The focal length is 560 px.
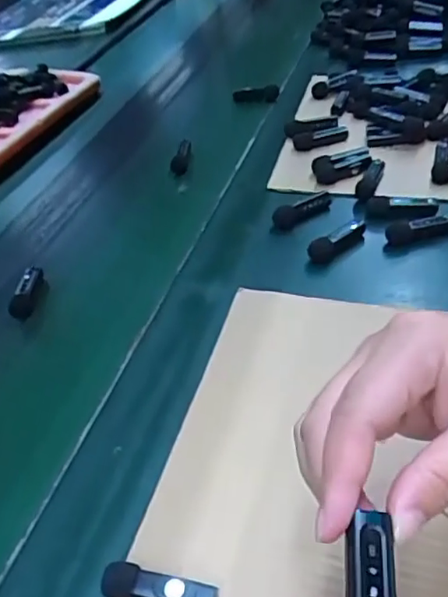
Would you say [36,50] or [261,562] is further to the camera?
[36,50]

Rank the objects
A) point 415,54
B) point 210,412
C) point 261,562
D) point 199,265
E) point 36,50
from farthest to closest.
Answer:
1. point 36,50
2. point 415,54
3. point 199,265
4. point 210,412
5. point 261,562

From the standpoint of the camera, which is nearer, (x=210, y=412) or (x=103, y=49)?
(x=210, y=412)

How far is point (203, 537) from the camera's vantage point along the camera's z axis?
1.116 ft

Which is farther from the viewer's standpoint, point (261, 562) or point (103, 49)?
point (103, 49)

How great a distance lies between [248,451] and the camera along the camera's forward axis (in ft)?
1.281

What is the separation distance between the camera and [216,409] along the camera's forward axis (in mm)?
412

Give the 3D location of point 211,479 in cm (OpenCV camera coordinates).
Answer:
(-0.8, 12.1, 37.4)

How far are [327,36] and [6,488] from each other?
76.9cm

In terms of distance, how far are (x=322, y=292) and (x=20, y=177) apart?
0.568 m

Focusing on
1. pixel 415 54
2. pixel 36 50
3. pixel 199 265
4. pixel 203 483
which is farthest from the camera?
pixel 36 50

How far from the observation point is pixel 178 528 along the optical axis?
1.124 ft

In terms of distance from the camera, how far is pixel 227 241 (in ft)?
1.771

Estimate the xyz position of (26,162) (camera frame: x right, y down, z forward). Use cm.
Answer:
(-30.6, -21.1, 87.2)

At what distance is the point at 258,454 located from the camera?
1.277 ft

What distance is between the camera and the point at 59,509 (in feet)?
1.193

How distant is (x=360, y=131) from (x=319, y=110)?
10.1cm

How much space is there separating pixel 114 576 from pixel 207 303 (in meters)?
0.244

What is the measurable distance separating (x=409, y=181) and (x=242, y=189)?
7.21 inches

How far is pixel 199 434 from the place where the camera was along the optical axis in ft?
1.303

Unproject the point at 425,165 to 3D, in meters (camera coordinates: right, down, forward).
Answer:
(0.219, -0.144, 0.615)

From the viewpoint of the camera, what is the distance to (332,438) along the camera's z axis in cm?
19.9

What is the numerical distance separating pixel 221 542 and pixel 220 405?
0.102 metres
